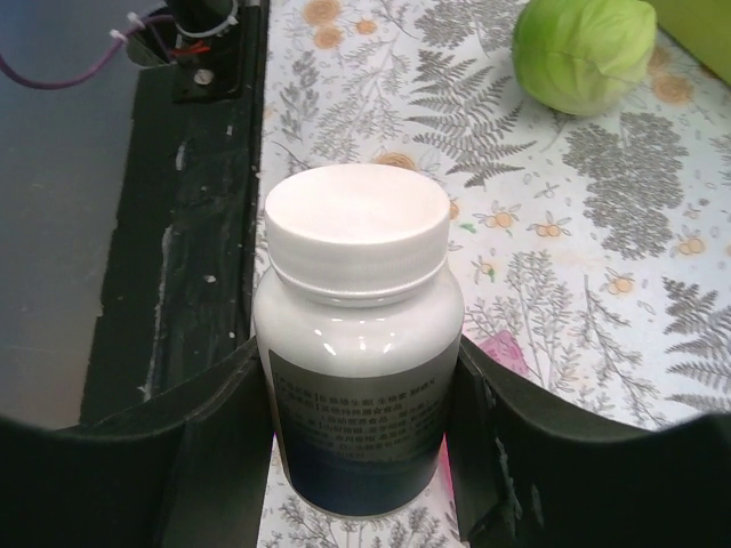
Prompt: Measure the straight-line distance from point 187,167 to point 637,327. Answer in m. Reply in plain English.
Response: Approximately 0.385 m.

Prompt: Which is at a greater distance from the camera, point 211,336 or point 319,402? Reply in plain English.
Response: That's point 211,336.

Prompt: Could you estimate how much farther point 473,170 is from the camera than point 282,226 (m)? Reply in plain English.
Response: Something like 0.278 m.

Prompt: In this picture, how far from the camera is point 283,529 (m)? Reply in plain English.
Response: It's roughly 0.284 m from the lens.

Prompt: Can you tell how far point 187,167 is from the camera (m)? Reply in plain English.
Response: 0.406 m.

